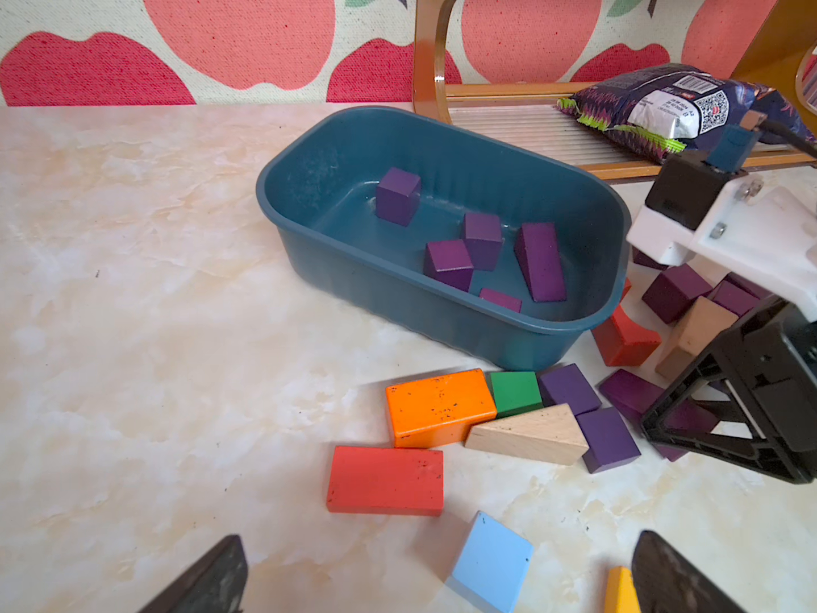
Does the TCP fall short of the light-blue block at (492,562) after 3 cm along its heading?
yes
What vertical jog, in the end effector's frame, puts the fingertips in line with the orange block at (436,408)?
down: 4.1 cm
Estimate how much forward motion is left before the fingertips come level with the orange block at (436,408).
10.8 cm
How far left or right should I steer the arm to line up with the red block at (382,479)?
left: 2.7 cm
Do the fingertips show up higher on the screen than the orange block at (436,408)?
no
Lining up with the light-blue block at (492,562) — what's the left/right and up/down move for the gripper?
right: 2.6 cm and down: 7.5 cm
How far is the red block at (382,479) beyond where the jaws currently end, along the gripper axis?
8.4 cm
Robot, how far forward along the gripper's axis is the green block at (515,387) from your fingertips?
13.7 cm
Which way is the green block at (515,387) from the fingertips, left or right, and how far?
right: 5.0 cm
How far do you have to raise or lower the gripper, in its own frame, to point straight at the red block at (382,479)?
down: 6.6 cm
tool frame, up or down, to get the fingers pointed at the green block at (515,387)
down
